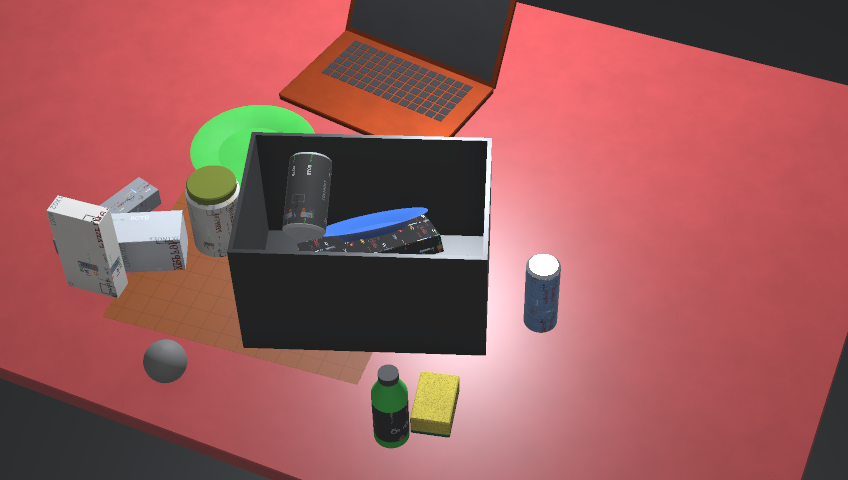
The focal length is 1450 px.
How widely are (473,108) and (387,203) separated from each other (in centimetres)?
34.4

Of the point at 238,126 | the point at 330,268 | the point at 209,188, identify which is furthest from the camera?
the point at 238,126

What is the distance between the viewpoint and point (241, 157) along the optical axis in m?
2.574

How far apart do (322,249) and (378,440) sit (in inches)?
12.97

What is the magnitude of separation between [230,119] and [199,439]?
69.7cm

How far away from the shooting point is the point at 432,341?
224.2cm

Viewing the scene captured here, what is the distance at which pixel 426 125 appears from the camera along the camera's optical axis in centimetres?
261.1

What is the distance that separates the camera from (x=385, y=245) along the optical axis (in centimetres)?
224.2

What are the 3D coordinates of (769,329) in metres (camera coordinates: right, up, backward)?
(0.543, -0.141, -2.285)

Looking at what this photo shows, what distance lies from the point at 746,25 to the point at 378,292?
7.485 ft

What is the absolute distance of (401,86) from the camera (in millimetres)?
2686

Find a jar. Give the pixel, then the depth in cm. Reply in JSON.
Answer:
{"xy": [212, 208], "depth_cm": 232.5}

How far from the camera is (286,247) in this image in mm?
2423

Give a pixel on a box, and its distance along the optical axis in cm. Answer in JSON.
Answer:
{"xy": [87, 246], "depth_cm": 228.0}

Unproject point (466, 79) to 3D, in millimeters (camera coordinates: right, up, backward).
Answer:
(79, 298, -2696)

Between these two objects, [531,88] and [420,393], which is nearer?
[420,393]

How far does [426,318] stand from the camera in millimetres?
2203

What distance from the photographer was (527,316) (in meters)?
2.273

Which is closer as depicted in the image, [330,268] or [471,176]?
[330,268]
